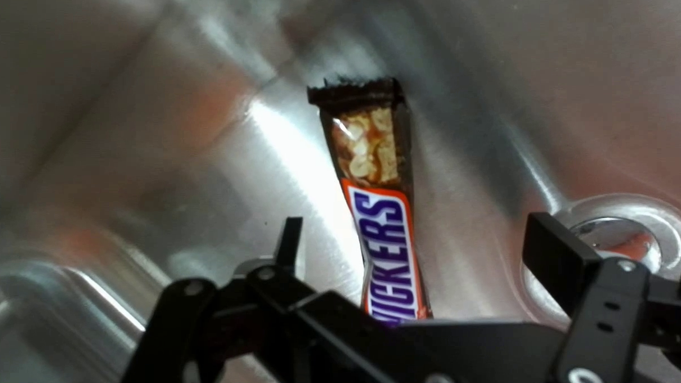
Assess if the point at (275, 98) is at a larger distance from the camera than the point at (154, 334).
yes

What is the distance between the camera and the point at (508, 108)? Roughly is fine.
0.16m

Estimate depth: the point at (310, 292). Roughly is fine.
0.10m

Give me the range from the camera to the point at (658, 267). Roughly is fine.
0.17m

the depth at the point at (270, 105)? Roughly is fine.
0.17m

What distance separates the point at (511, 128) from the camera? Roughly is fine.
0.16m

